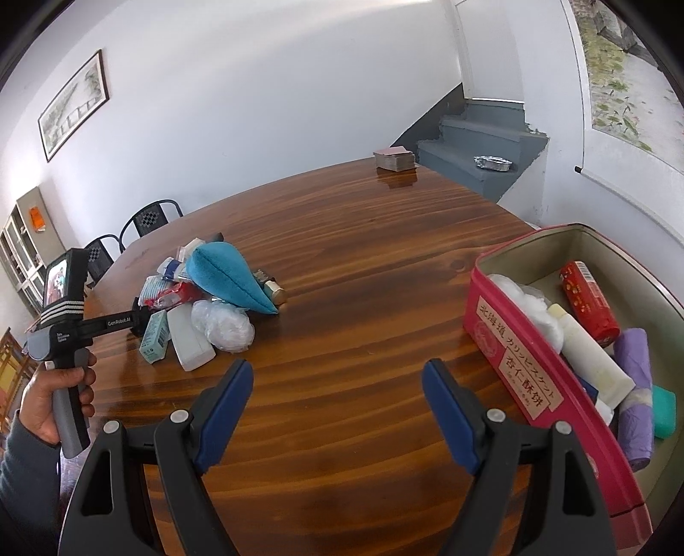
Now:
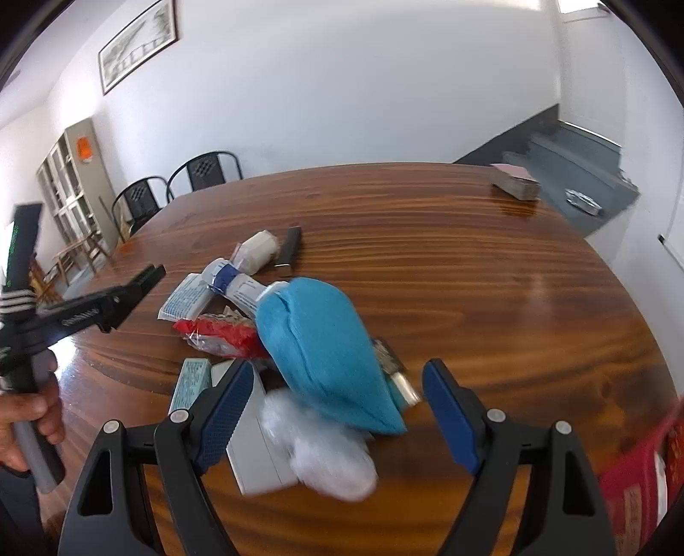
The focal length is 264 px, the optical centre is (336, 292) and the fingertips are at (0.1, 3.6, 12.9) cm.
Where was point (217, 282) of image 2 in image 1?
[168, 271]
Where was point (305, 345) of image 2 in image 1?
[209, 267]
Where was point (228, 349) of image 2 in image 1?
[175, 299]
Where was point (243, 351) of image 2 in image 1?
[183, 296]
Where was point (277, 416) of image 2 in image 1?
[197, 310]
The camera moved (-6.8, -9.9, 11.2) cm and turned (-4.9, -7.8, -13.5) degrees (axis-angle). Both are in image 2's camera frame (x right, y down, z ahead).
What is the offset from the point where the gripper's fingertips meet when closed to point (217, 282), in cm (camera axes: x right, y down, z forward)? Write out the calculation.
Match in image 1: (168, 271)
Lens distortion: too large to triangulate
Estimated depth: about 24.0 cm
Right of the camera: about -11.6 cm
Down from the camera: about -1.0 cm
From the fingertips = (right, down, depth) - fingertips = (-11.6, -1.0, 24.0) - (0.1, 3.6, 12.9) = (-11.7, -4.6, 11.1) cm
Between the fingers? no
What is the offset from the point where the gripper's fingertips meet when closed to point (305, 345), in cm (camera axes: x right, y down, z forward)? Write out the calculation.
Match in image 1: (209, 267)
Lens distortion: too large to triangulate
Estimated depth: about 12.2 cm
Right of the camera = (x - centre x) * depth / focal length = (305 - 336) * 12.2 / 264 = -1.4 cm
Down from the camera = (y - centre y) * depth / focal length = (345 - 292) * 12.2 / 264 = 2.4 cm
From the fingertips = (right, down, depth) - fingertips = (-1.4, 2.4, 12.2) - (0.1, 3.6, 12.9) = (-1.5, -1.2, -0.7) cm
Between the fingers? maybe
